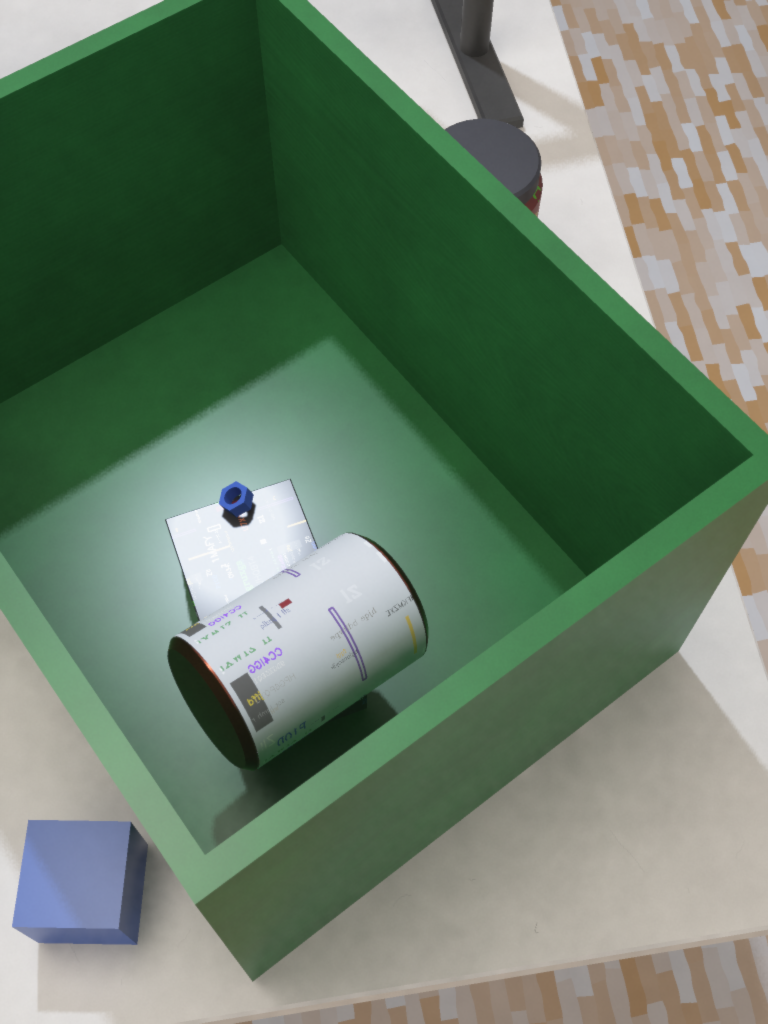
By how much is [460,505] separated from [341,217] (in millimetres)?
190

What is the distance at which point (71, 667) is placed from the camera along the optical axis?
18.08 inches

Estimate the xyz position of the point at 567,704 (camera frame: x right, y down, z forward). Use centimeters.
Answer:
(9.1, 9.6, 59.5)

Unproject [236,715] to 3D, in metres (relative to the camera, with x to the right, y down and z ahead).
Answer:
(-0.066, 0.091, 0.535)

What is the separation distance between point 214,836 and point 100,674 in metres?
0.117

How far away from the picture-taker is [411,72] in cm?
92.1

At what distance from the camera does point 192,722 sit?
2.211 feet

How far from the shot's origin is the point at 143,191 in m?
0.713

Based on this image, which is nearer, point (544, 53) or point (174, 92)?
point (174, 92)

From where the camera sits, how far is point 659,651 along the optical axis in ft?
2.148

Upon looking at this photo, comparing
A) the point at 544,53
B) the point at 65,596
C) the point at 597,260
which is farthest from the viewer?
the point at 544,53

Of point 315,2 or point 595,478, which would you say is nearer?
point 595,478

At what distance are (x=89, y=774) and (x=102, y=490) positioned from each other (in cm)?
17.9

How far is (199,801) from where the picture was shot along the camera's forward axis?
0.653m

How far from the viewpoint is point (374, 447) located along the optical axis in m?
0.759

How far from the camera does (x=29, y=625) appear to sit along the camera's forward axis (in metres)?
0.467

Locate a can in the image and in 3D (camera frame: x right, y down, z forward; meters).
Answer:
[298,649], at (-0.039, 0.063, 0.549)

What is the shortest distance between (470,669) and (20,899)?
10.80 inches
